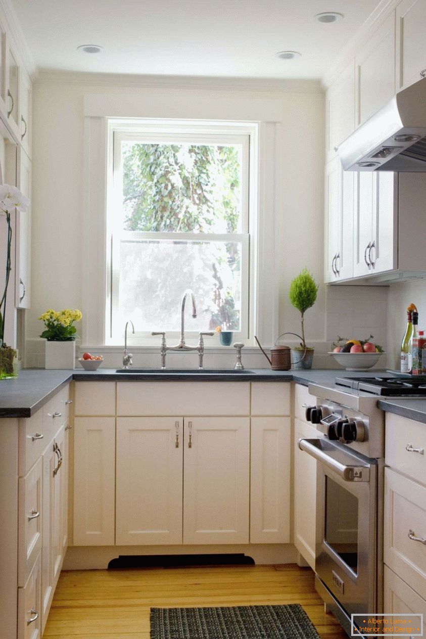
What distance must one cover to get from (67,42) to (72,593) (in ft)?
8.67

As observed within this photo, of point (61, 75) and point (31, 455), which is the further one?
point (61, 75)

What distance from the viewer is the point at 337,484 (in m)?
2.56

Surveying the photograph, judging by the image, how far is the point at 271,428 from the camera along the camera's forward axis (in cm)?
336

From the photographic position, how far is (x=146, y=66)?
148 inches

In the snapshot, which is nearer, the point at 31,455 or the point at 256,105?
the point at 31,455

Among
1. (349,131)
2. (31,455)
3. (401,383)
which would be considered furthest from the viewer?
(349,131)

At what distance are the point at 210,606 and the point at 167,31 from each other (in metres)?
2.64

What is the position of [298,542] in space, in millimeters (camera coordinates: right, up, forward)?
(407, -1058, 3234)

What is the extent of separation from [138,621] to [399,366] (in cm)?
188

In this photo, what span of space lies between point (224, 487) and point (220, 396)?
44cm

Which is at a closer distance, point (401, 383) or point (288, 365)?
point (401, 383)

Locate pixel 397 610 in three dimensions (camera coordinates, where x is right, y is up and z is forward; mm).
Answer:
(553, -874, 2047)

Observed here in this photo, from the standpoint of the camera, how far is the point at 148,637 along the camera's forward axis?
8.39ft

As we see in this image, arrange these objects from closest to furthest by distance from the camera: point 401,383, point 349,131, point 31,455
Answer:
point 31,455
point 401,383
point 349,131

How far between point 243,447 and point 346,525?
3.22 ft

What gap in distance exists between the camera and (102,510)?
10.7ft

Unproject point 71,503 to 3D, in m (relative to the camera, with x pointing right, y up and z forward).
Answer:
(-0.68, -0.88, 3.26)

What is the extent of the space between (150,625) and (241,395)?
1138 mm

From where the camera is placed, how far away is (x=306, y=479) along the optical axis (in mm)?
3080

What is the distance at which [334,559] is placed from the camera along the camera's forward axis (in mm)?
2561

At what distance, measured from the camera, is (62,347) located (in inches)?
144

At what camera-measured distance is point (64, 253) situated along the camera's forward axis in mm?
3883
